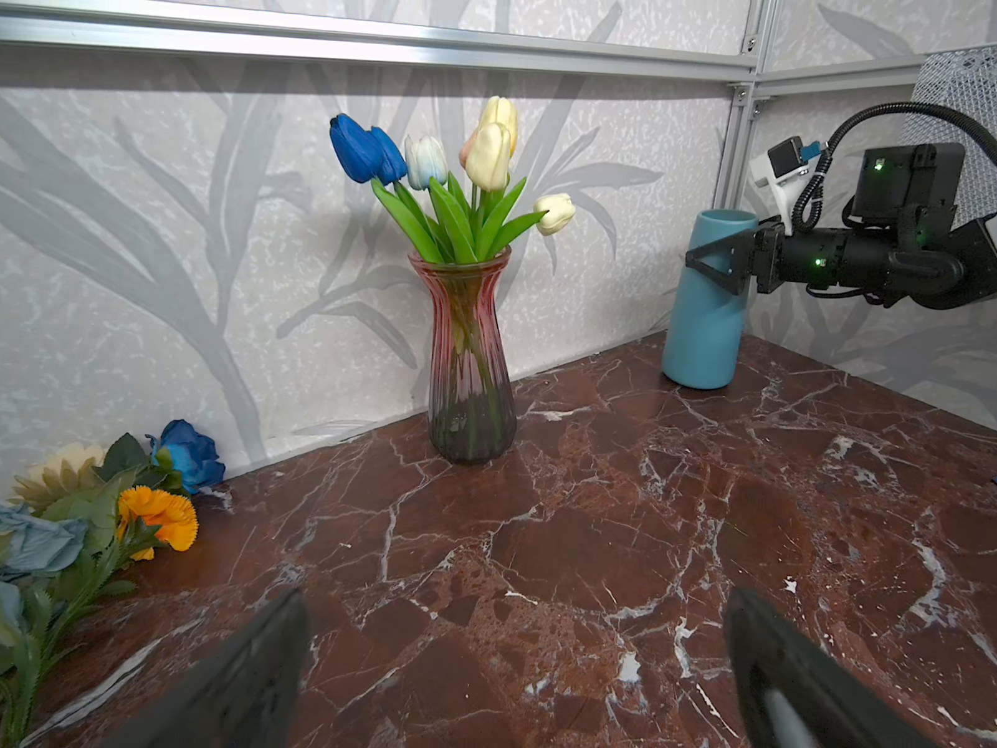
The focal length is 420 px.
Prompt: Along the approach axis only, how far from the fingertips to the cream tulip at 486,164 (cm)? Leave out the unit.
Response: 28.1

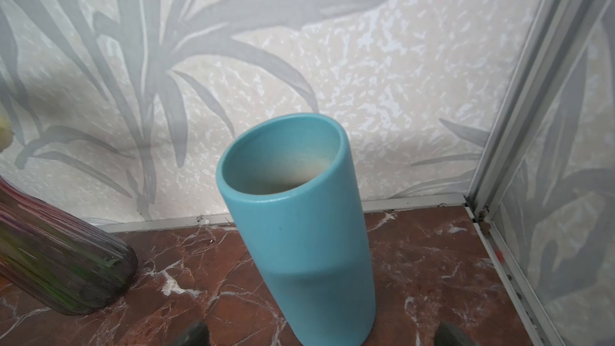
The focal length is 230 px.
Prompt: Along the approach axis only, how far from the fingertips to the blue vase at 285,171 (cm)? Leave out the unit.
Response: 9.3

